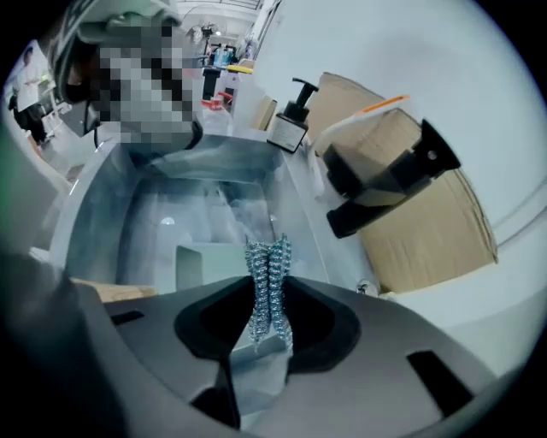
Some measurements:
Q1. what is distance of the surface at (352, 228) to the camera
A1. Its depth is about 6.8 in.

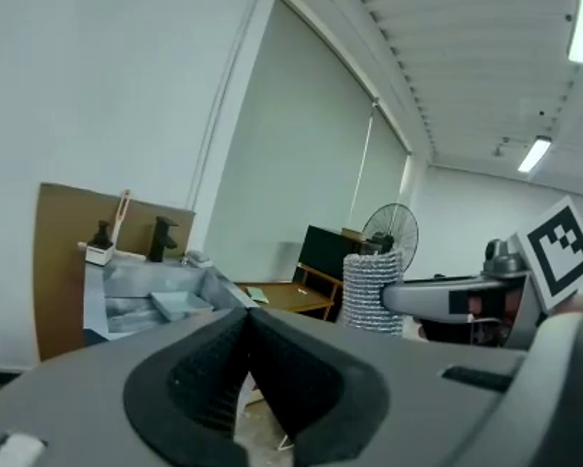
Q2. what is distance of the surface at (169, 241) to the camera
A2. Its depth is about 26.6 in.

